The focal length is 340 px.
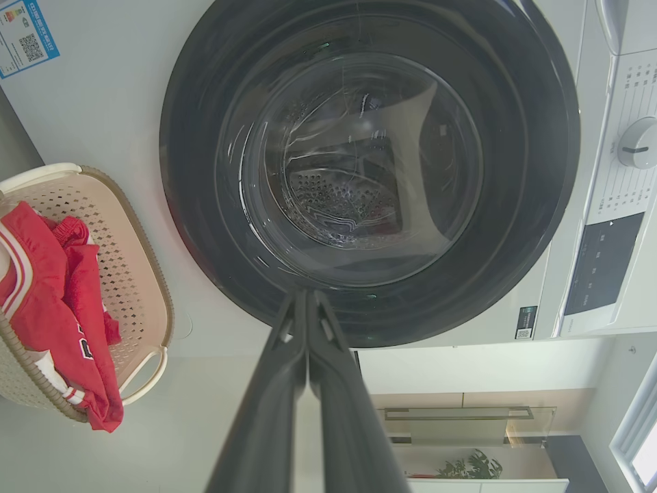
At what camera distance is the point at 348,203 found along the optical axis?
45.0cm

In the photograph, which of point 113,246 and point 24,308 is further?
point 113,246

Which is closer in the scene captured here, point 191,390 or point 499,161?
point 499,161

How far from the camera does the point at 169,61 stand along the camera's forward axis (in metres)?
0.343

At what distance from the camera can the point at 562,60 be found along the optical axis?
30.7 centimetres

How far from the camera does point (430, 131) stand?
1.288 ft

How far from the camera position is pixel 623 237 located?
0.404m

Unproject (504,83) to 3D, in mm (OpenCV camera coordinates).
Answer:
(174, -161, 338)

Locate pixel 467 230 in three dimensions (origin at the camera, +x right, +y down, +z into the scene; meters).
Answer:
(0.170, -0.020, 0.426)

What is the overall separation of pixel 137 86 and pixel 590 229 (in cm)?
54.3

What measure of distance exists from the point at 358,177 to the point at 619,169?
10.79 inches

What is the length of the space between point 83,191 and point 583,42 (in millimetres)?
561

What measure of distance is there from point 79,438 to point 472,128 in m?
0.663

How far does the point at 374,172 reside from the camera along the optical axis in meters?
0.429

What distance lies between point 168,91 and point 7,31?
8.63 inches

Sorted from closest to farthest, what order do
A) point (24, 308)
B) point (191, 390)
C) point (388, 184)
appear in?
point (24, 308) < point (388, 184) < point (191, 390)

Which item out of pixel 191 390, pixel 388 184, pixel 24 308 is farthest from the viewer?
pixel 191 390

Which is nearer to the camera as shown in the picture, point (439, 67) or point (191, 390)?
point (439, 67)

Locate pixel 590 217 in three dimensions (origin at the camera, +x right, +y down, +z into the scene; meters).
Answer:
(0.295, -0.033, 0.395)

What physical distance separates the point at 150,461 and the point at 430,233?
63.4 centimetres

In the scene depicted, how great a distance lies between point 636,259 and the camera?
41.9cm

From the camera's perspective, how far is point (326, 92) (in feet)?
1.242

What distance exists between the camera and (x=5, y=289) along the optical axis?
12.36 inches
